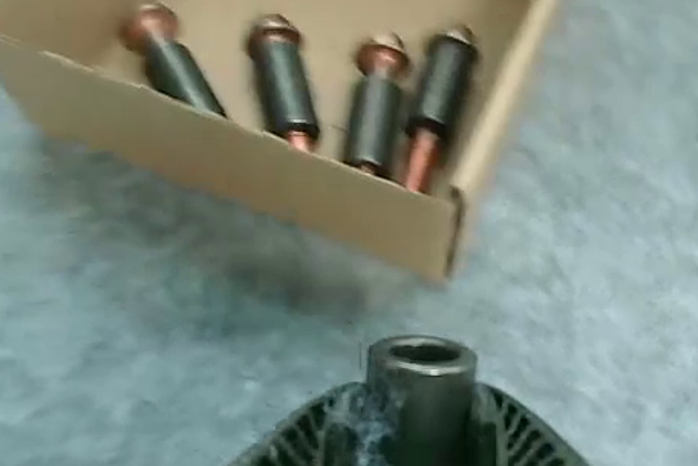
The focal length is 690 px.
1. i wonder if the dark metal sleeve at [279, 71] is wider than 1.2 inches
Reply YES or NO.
NO
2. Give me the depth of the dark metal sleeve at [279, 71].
It's about 9.1 inches away.
